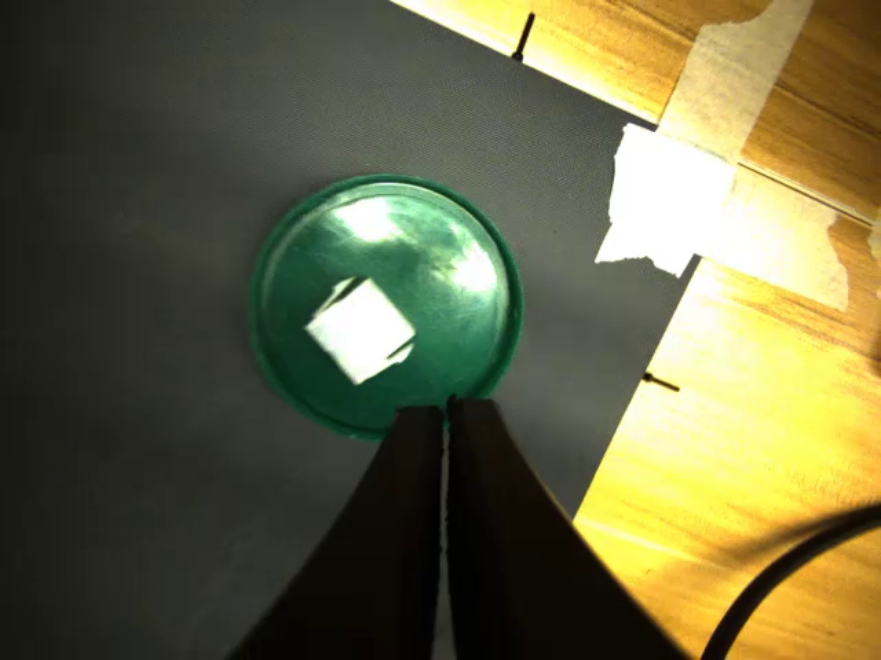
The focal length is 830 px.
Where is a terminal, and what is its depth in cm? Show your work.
Pixel: (358, 330)
Endpoints: (330, 296), (391, 365)
Apparent size = √((391 − 330)² + (365 − 296)²) = 92 px
Real size ≈ 2.3 cm
Depth = focal length × real size ÷ apparent size = 830 × 2.3 ÷ 92 = 20.7 cm
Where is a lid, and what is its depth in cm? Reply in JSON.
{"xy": [461, 352], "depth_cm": 21.1}
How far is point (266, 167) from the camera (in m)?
0.193
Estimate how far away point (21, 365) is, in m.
0.199
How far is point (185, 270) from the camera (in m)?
0.198
